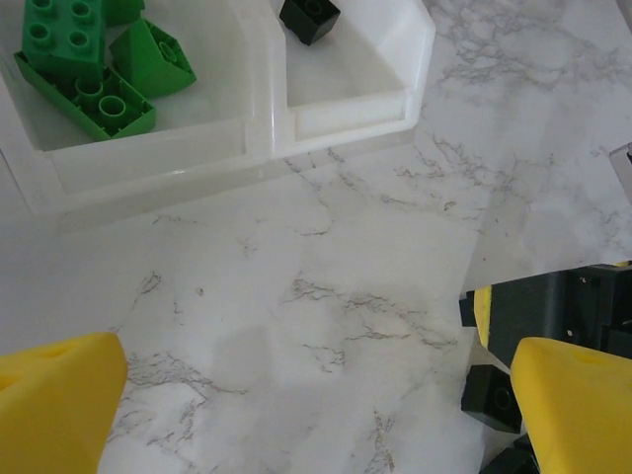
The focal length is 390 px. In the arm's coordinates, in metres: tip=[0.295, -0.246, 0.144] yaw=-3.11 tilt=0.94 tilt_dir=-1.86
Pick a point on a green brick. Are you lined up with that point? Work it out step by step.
Green brick: at (62, 30)
Going straight down, the gripper lands at: (223, 368)
Offset right in the picture ~ -0.100 m
Offset up in the picture ~ 0.151 m
Picture right, in the arm's axes = (cos(yaw), sin(yaw)) = (cos(-3.11), sin(-3.11)) = (-1.000, -0.032)
Picture up, in the arm's axes = (-sin(yaw), cos(yaw)) = (0.032, -1.000)
Move = offset right * picture right + offset up * picture up = -0.100 * (-1.000, -0.032) + 0.151 * (0.032, -1.000) = (0.105, -0.148) m
Target = tip + move = (0.295, -0.246) + (0.105, -0.148) = (0.400, -0.394) m
Length of the move = sqrt(0.105**2 + (-0.148)**2) = 0.181 m
Lined up (within 0.02 m)? 0.181 >= 0.02, so no
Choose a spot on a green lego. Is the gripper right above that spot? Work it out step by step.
Green lego: at (148, 56)
Going straight down, the gripper lands at: (223, 368)
Offset right in the picture ~ -0.064 m
Offset up in the picture ~ 0.164 m
Picture right, in the arm's axes = (cos(yaw), sin(yaw)) = (cos(-3.11), sin(-3.11)) = (-1.000, -0.032)
Picture up, in the arm's axes = (-sin(yaw), cos(yaw)) = (0.032, -1.000)
Move = offset right * picture right + offset up * picture up = -0.064 * (-1.000, -0.032) + 0.164 * (0.032, -1.000) = (0.069, -0.162) m
Target = tip + move = (0.295, -0.246) + (0.069, -0.162) = (0.364, -0.408) m
Length of the move = sqrt(0.069**2 + (-0.162)**2) = 0.176 m
Lined up (within 0.02 m)? 0.176 >= 0.02, so no
